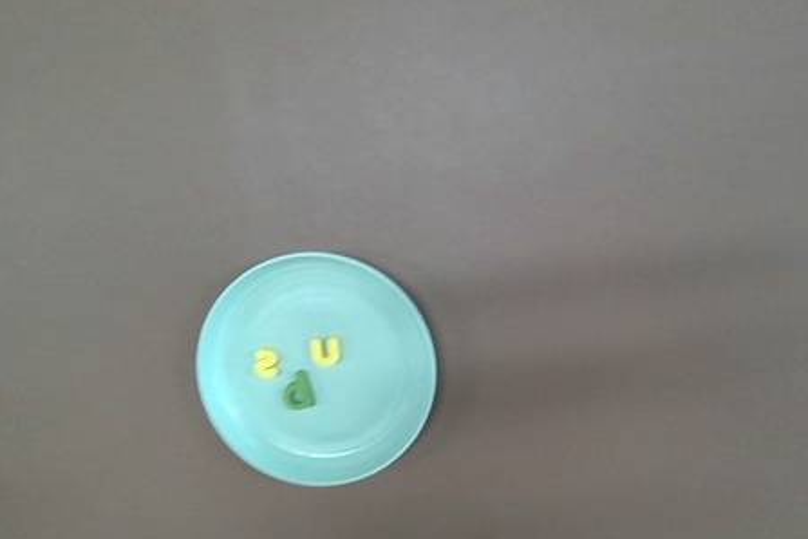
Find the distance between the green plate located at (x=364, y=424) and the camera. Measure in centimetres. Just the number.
60.1

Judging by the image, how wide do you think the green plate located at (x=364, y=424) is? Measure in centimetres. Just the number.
20.3

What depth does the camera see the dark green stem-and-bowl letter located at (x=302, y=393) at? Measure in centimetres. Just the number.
59.9

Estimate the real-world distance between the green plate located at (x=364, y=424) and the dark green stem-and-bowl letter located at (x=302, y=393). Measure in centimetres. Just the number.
5.9

